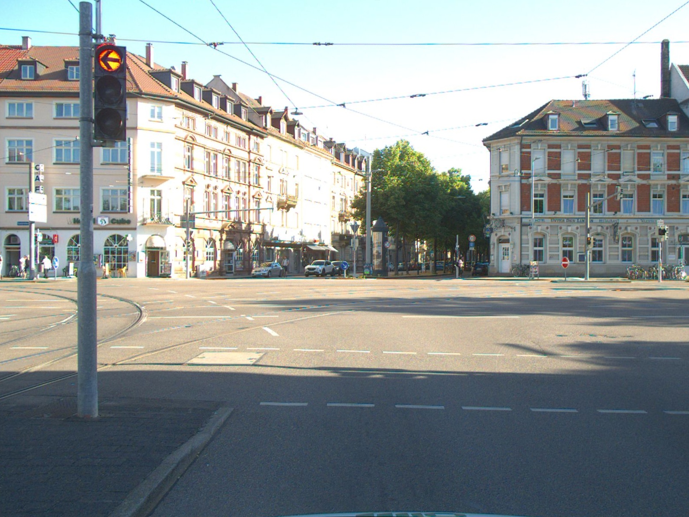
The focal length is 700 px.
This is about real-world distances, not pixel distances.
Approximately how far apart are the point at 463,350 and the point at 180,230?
2058 inches

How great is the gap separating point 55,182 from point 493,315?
49.7 metres

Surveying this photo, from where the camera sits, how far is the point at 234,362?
30.6 feet

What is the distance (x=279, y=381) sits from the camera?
820 centimetres

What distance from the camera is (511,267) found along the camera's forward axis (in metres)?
57.7

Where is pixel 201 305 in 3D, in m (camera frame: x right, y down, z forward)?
(-4.10, 1.27, 20.20)

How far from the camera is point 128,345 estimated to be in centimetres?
1102

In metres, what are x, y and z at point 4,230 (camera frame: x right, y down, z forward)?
(-27.82, -2.18, 58.16)

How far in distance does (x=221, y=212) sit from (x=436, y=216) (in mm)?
26407

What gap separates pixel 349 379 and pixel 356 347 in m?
2.75

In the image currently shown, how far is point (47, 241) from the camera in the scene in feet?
191

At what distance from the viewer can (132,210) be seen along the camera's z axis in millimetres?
57771

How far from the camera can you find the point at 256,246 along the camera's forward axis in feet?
248

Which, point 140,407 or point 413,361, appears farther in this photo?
point 413,361

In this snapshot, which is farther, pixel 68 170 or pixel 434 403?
pixel 68 170

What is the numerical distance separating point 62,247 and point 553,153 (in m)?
41.2

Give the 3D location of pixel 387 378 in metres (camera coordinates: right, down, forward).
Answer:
(0.53, 1.40, 8.57)

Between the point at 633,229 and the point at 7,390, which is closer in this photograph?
the point at 7,390

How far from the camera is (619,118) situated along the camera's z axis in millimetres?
59224

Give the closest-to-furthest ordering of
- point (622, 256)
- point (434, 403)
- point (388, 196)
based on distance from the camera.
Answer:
point (434, 403), point (622, 256), point (388, 196)

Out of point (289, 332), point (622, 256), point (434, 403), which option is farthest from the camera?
point (622, 256)

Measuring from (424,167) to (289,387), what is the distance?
62931 mm

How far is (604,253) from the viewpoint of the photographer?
5727 centimetres
